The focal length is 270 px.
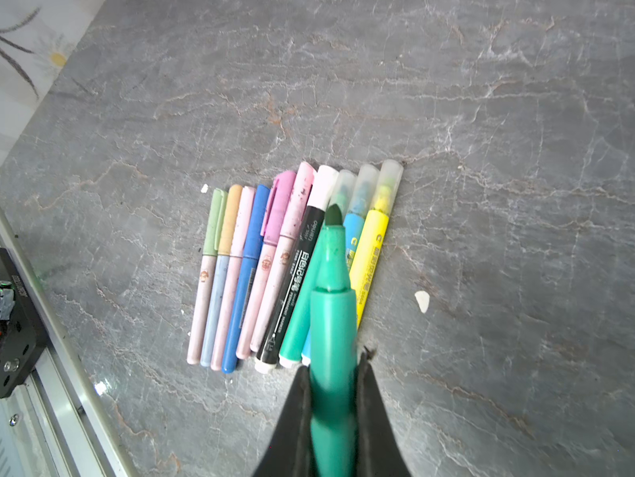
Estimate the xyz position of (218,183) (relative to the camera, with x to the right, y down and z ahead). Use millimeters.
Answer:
(-94, -50, 264)

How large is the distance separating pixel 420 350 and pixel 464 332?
0.090ft

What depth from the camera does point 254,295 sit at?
20.7cm

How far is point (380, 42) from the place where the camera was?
22.3cm

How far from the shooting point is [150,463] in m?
0.225

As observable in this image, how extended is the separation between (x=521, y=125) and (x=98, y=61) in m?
0.581

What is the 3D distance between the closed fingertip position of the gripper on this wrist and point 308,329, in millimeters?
91

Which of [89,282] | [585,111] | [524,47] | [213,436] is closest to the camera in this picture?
[585,111]

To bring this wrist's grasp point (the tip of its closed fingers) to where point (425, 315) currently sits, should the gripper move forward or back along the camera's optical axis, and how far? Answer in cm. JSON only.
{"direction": "forward", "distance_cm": 6.9}

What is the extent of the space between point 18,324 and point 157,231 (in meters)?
0.202

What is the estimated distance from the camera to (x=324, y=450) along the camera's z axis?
2.83 inches

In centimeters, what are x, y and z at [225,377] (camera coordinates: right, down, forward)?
(-6.9, 9.9, 21.4)

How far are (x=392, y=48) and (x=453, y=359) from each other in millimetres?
222

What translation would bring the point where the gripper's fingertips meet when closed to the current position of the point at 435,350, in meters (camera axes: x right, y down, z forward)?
(0.066, 0.015, 0.062)

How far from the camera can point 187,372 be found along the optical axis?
23.0 centimetres

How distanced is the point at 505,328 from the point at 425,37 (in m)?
0.208

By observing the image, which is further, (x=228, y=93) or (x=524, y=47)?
(x=228, y=93)

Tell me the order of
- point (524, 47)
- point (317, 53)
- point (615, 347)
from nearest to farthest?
1. point (615, 347)
2. point (524, 47)
3. point (317, 53)

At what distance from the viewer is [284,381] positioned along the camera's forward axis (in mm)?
193

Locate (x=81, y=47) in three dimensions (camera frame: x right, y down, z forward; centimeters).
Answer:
(-40.6, -30.8, 47.8)

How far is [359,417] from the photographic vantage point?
2.76 inches

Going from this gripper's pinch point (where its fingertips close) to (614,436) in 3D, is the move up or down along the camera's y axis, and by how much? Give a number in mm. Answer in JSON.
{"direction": "down", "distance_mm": 38}

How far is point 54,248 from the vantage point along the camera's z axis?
1.171 ft

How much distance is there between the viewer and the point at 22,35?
45.0cm

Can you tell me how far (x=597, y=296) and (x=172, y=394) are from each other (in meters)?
0.294

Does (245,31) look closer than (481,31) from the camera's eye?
No

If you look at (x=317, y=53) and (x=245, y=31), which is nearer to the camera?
(x=317, y=53)
